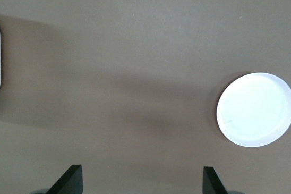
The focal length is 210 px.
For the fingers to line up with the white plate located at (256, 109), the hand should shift 10.0 inches right.
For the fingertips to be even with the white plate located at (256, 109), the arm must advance 13.3 inches.
